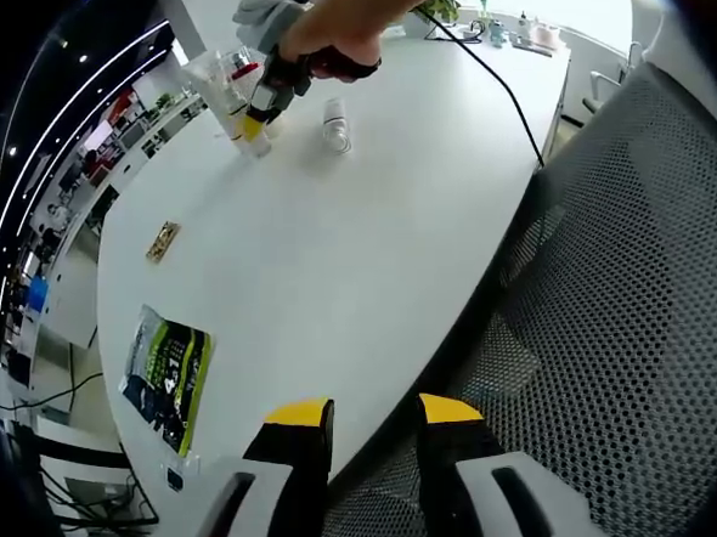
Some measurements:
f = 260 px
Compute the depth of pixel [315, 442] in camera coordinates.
About 72 millimeters

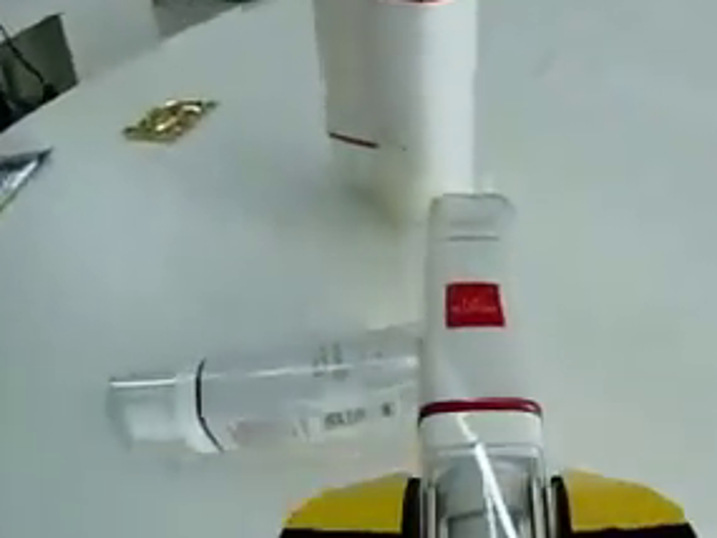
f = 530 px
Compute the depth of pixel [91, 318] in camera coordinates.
About 257 millimeters

